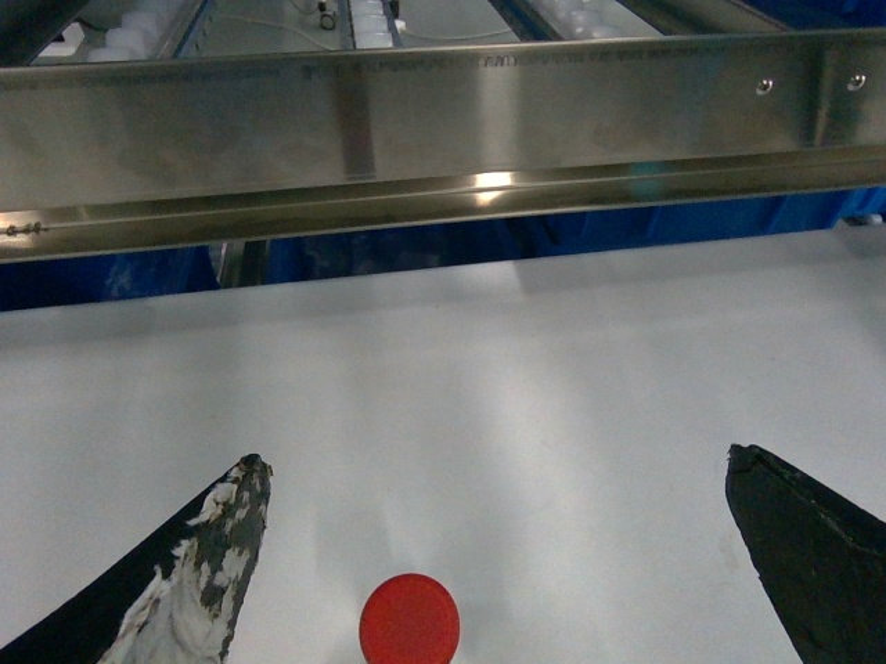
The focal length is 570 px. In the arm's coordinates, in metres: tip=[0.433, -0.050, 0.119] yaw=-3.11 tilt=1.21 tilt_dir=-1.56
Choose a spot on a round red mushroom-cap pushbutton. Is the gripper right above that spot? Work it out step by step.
Round red mushroom-cap pushbutton: pixel (410, 614)
Spot straight below the gripper: (467, 635)
Offset right in the image ≈ -0.021 m
Offset up in the image ≈ 0.008 m
Image right, in the arm's axes = (cos(yaw), sin(yaw)) = (cos(-3.11), sin(-3.11)) = (-1.000, -0.032)
Image up, in the arm's axes = (-sin(yaw), cos(yaw)) = (0.032, -1.000)
Move = offset right × image right + offset up × image up = -0.021 × (-1.000, -0.032) + 0.008 × (0.032, -1.000) = (0.021, -0.007) m
Goal = tip + move = (0.433, -0.050) + (0.021, -0.007) = (0.454, -0.057) m
Length of the move = √(0.021² + (-0.007)²) = 0.022 m
Lined up (within 0.02 m)? 0.022 ≥ 0.02, so no
